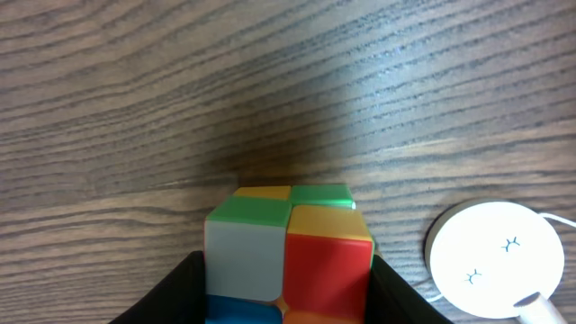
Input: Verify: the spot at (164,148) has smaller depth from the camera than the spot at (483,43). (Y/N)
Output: N
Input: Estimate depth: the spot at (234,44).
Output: About 4.9 inches.
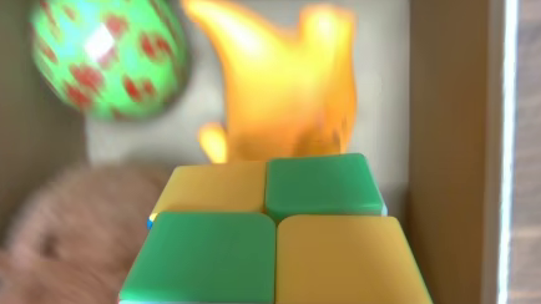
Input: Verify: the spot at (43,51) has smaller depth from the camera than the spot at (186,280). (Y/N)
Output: N
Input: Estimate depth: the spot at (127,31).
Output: About 6.6 inches.
